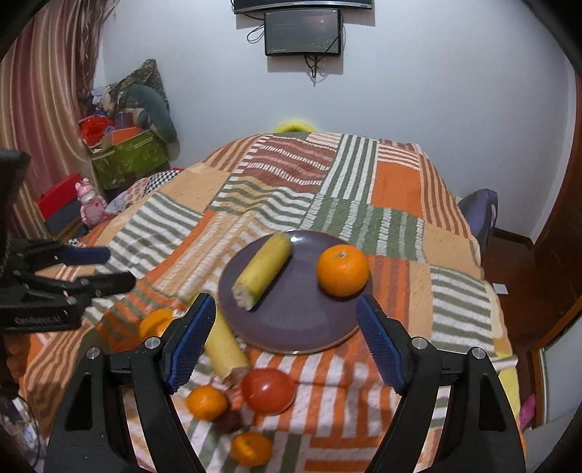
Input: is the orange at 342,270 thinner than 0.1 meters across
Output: Yes.
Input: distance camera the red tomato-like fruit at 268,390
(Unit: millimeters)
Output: Approximately 153 millimeters.
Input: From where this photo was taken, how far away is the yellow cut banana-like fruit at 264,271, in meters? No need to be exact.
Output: Approximately 0.27 meters.
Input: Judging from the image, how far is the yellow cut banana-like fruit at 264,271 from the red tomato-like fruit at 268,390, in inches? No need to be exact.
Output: Approximately 6 inches.
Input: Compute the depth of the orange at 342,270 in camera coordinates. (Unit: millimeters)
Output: Approximately 244 millimeters.
